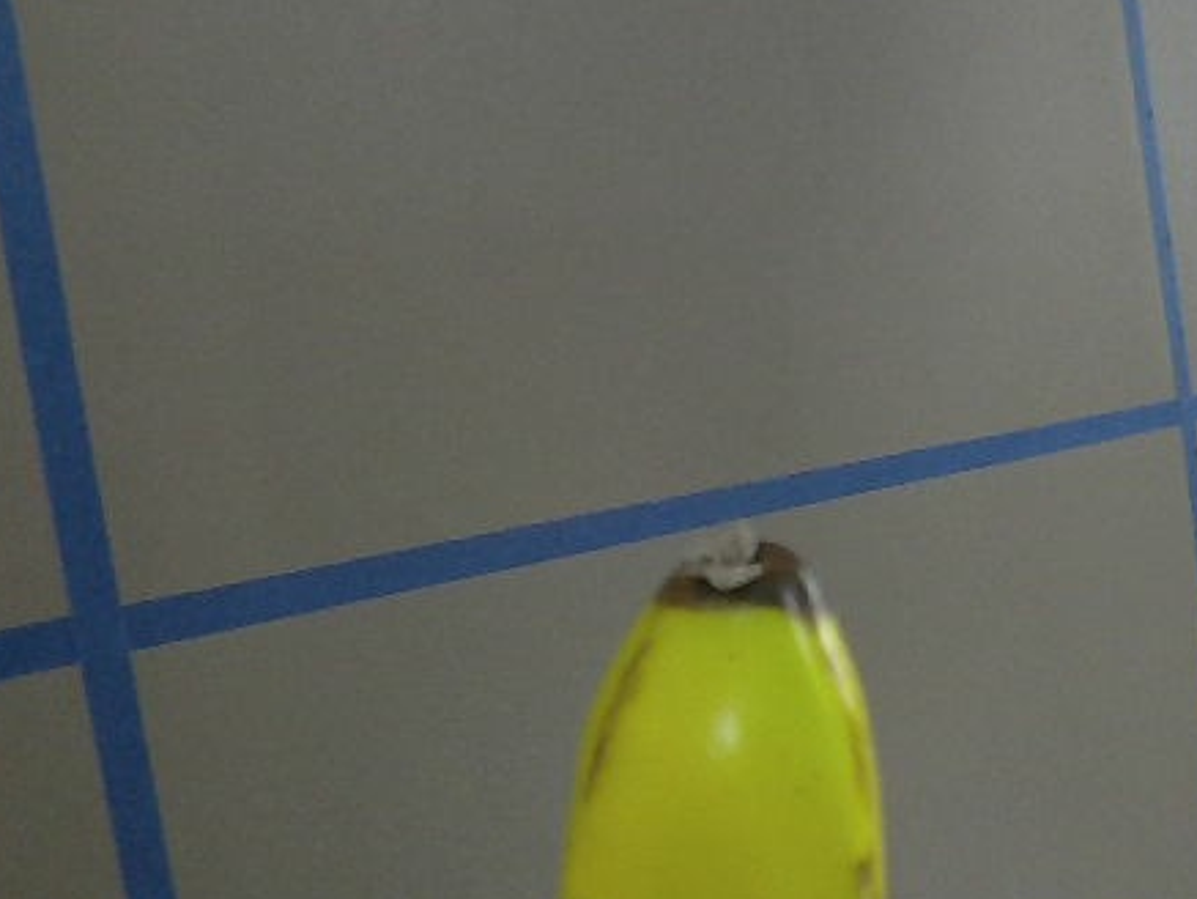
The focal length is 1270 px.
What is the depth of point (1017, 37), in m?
0.44
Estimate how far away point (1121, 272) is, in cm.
46.8
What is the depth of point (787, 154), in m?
0.38
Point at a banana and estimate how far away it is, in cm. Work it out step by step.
Position in the image: (724, 864)
Edges: (568, 848), (880, 848)
Size in pixels = 880 - 568 = 312 px
Real size ≈ 3.2 cm
Depth = focal length × real size / size in pixels = 1270 × 3.2 / 312 = 13.0 cm
